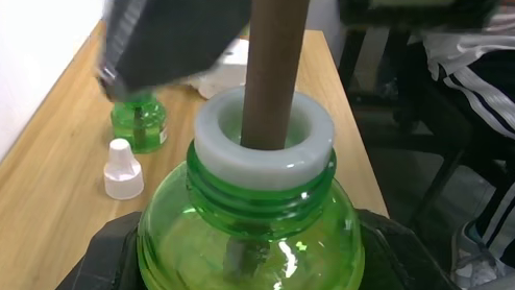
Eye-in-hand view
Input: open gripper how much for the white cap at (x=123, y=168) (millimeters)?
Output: approx. 27 mm
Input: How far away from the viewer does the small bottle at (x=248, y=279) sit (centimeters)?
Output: approx. 7 cm
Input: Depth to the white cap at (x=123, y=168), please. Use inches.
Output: approx. 11 in
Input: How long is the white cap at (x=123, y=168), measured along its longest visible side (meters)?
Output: approx. 0.04 m
